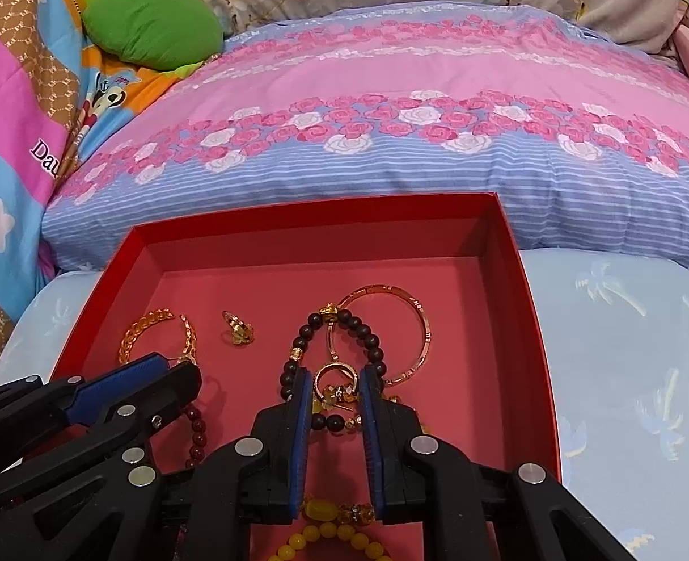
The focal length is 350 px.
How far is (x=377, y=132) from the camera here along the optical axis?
0.27m

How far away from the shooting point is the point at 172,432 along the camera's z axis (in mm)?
163

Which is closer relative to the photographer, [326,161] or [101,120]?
[326,161]

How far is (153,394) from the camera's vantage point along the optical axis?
0.11 meters

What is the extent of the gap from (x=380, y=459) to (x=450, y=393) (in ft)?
0.30

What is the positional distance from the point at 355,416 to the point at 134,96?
63.9 cm

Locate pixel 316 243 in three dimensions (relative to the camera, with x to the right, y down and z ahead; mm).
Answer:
(-17, -23, 215)

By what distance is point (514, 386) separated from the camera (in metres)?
0.14

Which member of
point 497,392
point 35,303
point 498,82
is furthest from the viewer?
point 498,82

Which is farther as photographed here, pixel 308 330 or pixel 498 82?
pixel 498 82

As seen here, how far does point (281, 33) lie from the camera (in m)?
0.68

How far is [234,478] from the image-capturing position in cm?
6.5

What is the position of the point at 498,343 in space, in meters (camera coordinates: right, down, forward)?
(0.078, 0.032, 0.165)

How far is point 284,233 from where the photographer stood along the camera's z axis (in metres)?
0.21

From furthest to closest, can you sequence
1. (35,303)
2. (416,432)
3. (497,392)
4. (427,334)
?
(35,303) → (427,334) → (497,392) → (416,432)

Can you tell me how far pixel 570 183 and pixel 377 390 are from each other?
0.21m

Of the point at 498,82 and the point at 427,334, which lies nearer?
the point at 427,334

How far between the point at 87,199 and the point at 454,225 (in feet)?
1.21

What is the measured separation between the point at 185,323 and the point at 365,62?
417 millimetres

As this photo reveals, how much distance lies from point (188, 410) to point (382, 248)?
14.6 centimetres

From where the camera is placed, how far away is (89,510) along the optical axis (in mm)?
48

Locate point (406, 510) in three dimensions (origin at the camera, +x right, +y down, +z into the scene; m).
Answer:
(0.014, 0.051, 0.065)

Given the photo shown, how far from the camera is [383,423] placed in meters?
0.09
